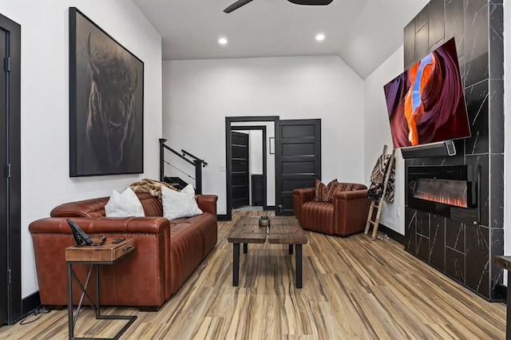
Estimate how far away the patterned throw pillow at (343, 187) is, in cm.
509.4
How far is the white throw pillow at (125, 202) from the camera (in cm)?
268.4
